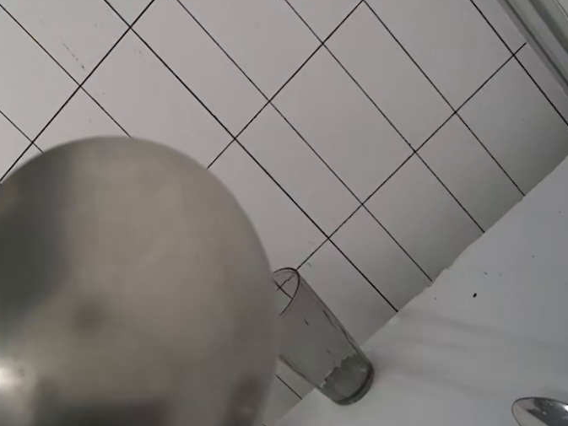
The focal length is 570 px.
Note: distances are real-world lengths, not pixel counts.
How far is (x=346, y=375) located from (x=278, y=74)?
0.320 meters

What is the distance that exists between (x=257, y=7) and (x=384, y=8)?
0.142m

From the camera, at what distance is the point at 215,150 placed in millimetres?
665

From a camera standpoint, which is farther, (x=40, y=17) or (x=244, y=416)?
(x=40, y=17)

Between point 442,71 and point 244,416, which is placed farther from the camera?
point 442,71

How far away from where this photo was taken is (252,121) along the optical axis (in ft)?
2.200

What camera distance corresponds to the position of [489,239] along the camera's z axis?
709 mm

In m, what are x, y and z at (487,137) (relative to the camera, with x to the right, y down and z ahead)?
(0.224, -0.084, 0.757)

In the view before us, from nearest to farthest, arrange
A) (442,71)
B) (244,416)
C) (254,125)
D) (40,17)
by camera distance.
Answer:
(244,416) < (40,17) < (254,125) < (442,71)

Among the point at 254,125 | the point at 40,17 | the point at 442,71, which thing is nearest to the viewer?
the point at 40,17

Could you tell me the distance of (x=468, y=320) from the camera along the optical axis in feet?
2.122

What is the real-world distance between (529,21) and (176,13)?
38.0cm

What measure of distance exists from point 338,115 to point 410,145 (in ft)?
0.313

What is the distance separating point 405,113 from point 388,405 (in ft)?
1.006

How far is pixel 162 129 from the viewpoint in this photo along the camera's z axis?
2.095 ft

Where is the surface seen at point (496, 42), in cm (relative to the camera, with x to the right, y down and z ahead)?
(22.5, -18.1, 72.8)

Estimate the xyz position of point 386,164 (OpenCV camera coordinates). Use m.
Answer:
(0.111, -0.055, 0.732)

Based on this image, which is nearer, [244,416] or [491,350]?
[244,416]

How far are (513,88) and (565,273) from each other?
22.8 cm

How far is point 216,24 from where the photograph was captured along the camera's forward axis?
628 mm

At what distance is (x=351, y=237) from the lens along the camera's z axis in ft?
2.448

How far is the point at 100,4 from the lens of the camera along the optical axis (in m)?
0.580

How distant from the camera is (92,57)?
0.592 meters
